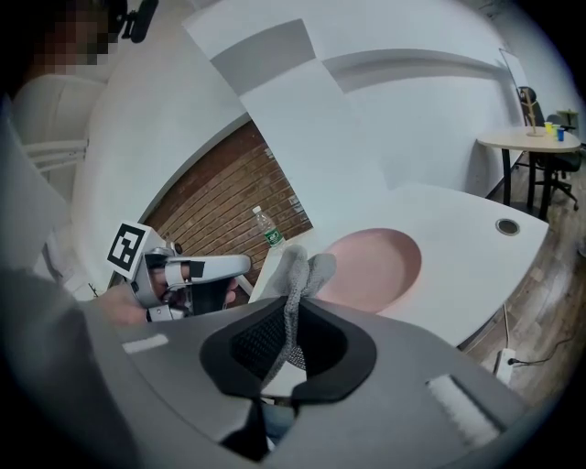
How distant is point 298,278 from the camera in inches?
4.24

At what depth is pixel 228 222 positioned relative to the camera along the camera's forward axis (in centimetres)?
88.2

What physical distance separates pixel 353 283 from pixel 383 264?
81 millimetres

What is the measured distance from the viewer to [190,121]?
1.755ft

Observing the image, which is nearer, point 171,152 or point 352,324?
point 352,324

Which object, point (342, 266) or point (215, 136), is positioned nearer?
point (342, 266)

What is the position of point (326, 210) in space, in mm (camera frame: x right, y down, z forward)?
(162, -88, 640)

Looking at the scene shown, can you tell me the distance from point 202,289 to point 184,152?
829mm

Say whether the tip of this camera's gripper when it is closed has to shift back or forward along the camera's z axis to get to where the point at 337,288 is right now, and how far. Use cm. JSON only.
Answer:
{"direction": "forward", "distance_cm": 18.3}

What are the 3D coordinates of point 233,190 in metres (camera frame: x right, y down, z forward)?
(-0.368, -0.235, 0.808)

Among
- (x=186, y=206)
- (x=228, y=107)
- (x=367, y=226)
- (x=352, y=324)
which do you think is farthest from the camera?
(x=186, y=206)

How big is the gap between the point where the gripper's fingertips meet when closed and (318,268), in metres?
0.04

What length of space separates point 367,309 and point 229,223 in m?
0.90

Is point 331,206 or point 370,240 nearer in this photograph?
point 370,240

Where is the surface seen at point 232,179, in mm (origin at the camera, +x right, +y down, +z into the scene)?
(-367, -304, 782)

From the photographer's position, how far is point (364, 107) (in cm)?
46.0

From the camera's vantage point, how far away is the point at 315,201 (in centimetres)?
62.9

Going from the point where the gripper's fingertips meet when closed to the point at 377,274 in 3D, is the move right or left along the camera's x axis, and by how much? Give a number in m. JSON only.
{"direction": "right", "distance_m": 0.193}

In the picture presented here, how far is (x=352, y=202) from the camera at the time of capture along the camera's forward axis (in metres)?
0.62

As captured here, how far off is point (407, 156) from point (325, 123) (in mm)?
440

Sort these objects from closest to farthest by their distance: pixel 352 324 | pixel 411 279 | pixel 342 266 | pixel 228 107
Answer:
pixel 352 324 < pixel 411 279 < pixel 342 266 < pixel 228 107

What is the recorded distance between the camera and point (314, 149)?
1.796 ft

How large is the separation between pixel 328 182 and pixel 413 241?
43.7 cm

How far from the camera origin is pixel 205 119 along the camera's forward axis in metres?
0.54

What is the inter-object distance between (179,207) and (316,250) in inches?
39.98

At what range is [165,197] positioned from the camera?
0.82 meters

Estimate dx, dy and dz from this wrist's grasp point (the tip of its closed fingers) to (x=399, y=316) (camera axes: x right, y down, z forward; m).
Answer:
(0.180, 0.089, 0.061)
